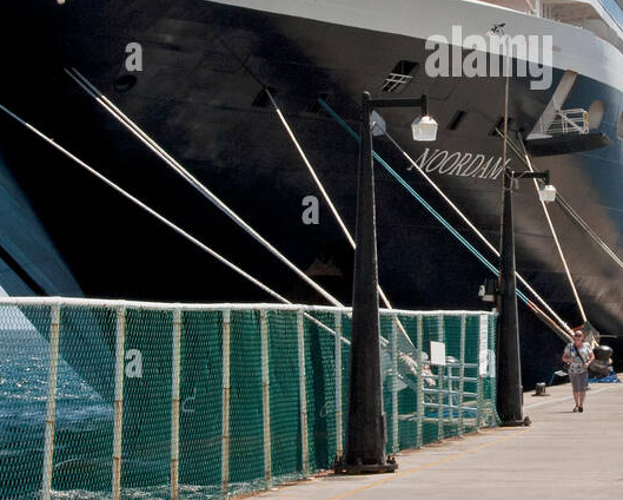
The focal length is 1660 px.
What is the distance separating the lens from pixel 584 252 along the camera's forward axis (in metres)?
29.5

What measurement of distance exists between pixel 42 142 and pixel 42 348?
1013 cm

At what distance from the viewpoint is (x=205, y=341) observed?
14.4 m

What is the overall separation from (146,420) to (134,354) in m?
1.63

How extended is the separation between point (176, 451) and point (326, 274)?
10849mm

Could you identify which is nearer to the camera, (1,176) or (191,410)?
(191,410)

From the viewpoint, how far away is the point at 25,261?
2543cm

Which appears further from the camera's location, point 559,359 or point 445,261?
point 559,359

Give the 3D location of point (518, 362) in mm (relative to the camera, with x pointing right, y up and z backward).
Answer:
(2825, -1541, -22671)

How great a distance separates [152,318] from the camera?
13.5 m

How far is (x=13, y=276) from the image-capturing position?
26.9 m

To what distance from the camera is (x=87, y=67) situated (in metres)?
20.9

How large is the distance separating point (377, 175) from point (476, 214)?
2121 mm

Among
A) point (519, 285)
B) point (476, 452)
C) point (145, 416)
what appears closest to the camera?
point (145, 416)

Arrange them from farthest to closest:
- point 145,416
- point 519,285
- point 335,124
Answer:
point 519,285
point 335,124
point 145,416

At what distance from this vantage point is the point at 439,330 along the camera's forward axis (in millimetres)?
20678

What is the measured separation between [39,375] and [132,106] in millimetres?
8335

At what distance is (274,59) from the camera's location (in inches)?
857

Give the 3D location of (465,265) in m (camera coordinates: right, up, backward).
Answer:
(2.37, -0.25, -25.59)

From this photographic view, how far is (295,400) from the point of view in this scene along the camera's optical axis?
16.6 meters

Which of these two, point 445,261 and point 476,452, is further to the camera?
point 445,261

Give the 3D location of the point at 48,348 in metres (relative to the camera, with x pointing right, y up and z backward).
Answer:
(-1.77, -0.66, -11.61)

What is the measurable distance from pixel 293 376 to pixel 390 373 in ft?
11.9
